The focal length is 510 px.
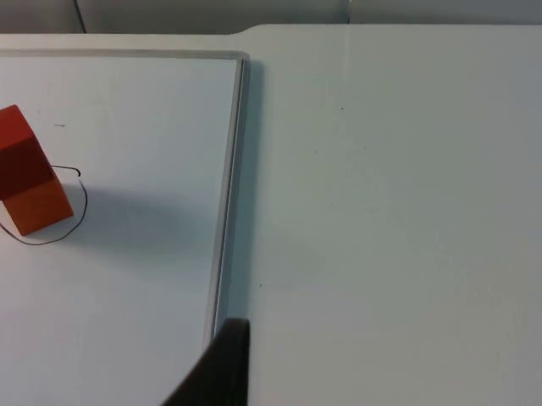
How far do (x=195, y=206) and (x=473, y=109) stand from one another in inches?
13.35

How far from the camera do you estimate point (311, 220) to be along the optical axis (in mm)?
491

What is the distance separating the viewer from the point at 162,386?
385 mm

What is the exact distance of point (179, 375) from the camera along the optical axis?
390 mm

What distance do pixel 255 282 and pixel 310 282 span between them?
0.047 meters

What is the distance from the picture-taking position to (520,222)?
48.3 cm

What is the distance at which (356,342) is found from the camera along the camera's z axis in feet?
1.336

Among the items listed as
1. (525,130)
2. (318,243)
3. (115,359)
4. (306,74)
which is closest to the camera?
(115,359)

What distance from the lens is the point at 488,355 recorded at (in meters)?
0.399

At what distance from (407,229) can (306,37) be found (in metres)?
0.348

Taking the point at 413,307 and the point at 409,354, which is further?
the point at 413,307

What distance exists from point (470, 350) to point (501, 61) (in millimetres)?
417

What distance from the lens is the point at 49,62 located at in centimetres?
66.4

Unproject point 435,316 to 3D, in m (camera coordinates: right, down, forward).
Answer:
(0.134, 0.080, 0.421)

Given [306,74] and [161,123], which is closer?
[161,123]

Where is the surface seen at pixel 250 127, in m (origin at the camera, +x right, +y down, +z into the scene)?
(-0.023, -0.103, 0.582)

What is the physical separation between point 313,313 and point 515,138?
1.024 ft

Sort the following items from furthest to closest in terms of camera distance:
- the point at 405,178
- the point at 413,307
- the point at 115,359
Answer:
1. the point at 405,178
2. the point at 413,307
3. the point at 115,359

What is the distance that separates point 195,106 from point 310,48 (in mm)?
190

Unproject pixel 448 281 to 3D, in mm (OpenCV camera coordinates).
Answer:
(152, 54, 443)

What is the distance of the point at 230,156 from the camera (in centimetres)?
54.0

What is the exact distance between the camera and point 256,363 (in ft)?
1.307

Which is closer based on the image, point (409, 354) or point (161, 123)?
point (409, 354)
